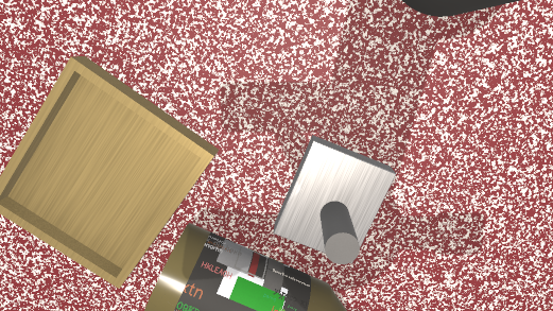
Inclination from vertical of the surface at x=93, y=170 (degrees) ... 90
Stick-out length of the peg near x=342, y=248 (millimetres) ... 44
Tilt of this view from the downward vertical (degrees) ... 15
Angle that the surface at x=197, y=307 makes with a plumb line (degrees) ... 79
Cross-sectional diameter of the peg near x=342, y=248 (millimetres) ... 18
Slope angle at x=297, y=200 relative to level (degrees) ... 0
